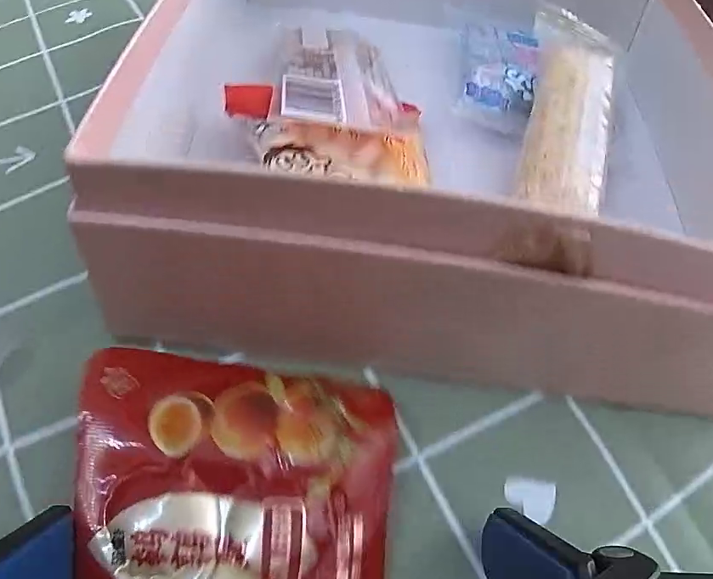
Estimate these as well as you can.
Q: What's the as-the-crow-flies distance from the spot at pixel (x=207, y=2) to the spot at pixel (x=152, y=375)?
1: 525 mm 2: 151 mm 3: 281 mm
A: 2: 151 mm
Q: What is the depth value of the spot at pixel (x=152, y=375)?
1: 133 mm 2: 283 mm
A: 1: 133 mm
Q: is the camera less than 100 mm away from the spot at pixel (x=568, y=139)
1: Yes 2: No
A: 2: No
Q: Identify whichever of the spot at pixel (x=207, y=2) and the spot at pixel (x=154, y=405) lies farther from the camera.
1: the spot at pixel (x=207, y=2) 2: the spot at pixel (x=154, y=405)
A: 1: the spot at pixel (x=207, y=2)
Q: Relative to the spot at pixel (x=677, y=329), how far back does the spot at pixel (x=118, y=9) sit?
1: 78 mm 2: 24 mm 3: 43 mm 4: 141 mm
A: 4: 141 mm
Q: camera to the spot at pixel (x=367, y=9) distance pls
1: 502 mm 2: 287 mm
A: 2: 287 mm
